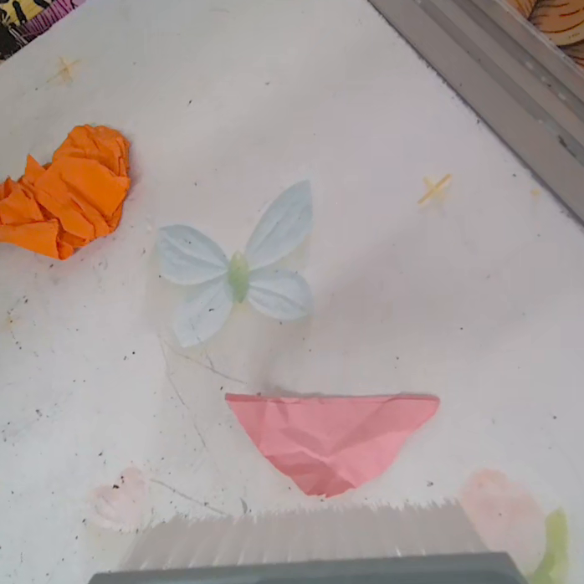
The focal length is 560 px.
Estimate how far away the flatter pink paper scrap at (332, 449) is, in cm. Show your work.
Physical size ≈ 4.8 cm
Edges: (332, 495), (333, 397)
Size in pixels = √((333 - 332)² + (495 - 397)²) = 98 px
Distance from the camera = focal length × physical size / size in pixels = 560 × 4.8 / 98 = 27.4 cm
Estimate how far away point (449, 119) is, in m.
0.34
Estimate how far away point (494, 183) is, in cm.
31.6
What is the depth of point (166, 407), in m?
0.32
